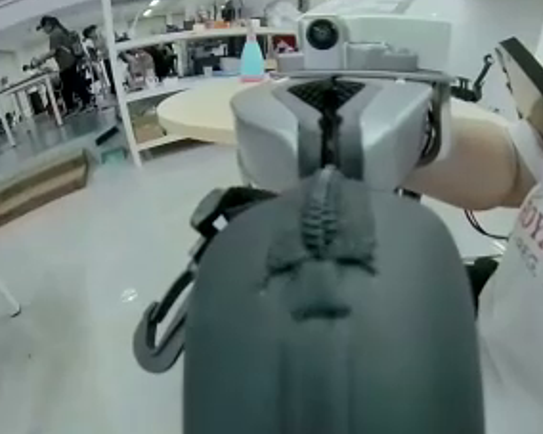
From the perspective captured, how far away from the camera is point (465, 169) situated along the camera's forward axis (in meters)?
0.28

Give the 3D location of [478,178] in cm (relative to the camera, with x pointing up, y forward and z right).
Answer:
(5.7, 27.7, 22.3)

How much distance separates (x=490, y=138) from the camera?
0.901 ft

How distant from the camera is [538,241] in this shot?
6.71 inches

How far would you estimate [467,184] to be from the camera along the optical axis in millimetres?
282

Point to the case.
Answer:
(325, 394)

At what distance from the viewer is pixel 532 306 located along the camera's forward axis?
0.16m

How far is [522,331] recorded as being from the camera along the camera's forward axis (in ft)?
0.53

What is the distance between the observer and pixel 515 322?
173mm

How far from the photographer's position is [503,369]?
0.558 feet

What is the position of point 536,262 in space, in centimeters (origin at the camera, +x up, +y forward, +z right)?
(-2.2, 16.6, 20.4)
